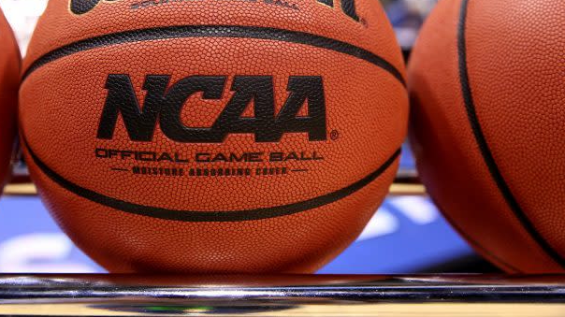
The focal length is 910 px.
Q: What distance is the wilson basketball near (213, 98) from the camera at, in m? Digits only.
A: 0.541
